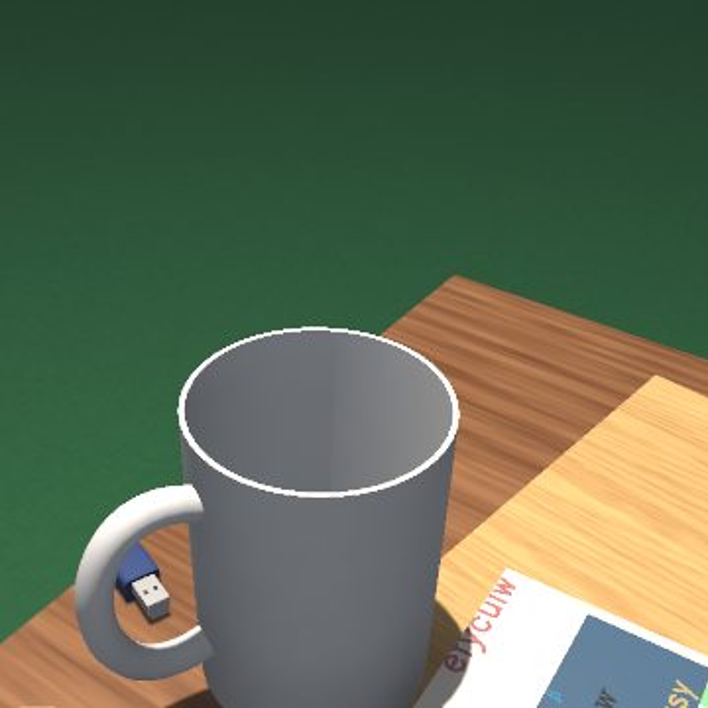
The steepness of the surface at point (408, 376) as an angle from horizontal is 90 degrees.
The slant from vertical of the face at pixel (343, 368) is 0 degrees.
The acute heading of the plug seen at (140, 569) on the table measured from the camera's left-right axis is 54 degrees.
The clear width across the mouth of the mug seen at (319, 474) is 71mm.
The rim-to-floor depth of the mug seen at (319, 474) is 92mm.
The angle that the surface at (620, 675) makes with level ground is 0 degrees.
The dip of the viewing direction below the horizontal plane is 34 degrees.
